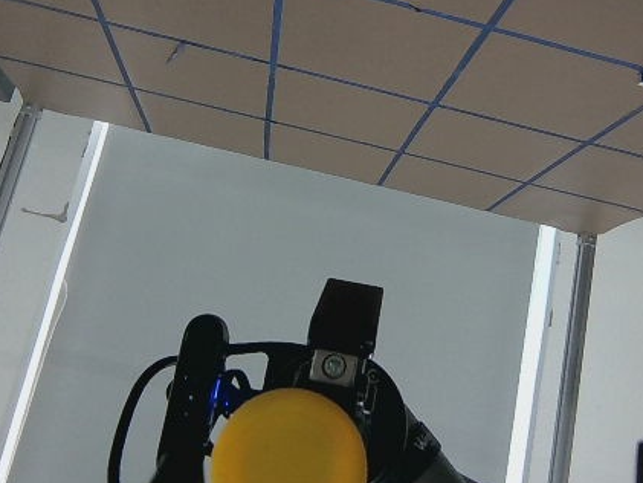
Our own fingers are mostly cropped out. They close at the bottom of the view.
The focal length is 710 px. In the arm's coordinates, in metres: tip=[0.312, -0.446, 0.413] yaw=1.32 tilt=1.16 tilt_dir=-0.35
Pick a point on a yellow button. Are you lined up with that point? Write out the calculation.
Yellow button: pixel (287, 459)
Spot straight below the gripper: above the picture
Gap right in the picture ≈ -0.035 m
Gap up in the picture ≈ -0.058 m
Picture right, in the arm's axes = (cos(yaw), sin(yaw)) = (cos(1.32), sin(1.32)) = (0.248, 0.969)
Picture up, in the arm's axes = (-sin(yaw), cos(yaw)) = (-0.969, 0.248)
Move = gap right × picture right + gap up × picture up = -0.035 × (0.248, 0.969) + (-0.058) × (-0.969, 0.248) = (0.048, -0.048) m
Target = tip + move = (0.312, -0.446) + (0.048, -0.048) = (0.360, -0.494) m
Length of the move = √(0.048² + (-0.048)²) = 0.068 m
Lined up (within 0.02 m)? 0.068 ≥ 0.02, so no
